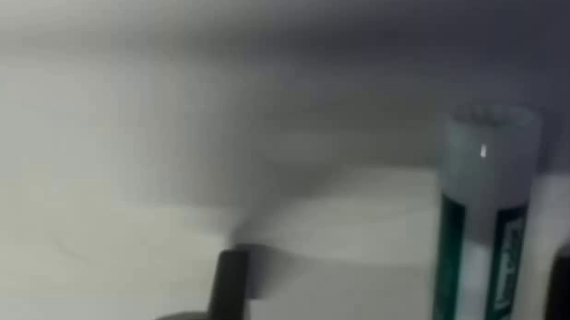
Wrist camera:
The additional distance from the camera to the table at x=5, y=269, beyond the spot at pixel x=17, y=15, is 27 millimeters.
distance from the table at x=5, y=269 to the spot at pixel x=483, y=273 is roughly 119 millimeters
Looking through the camera, the spot at pixel x=456, y=196 is about 142 millimeters away.
From the camera's viewpoint, the closer of the spot at pixel x=483, y=273 and the spot at pixel x=278, y=266 is the spot at pixel x=483, y=273.
The camera's distance to the spot at pixel x=91, y=42 comes out to 148 millimeters.
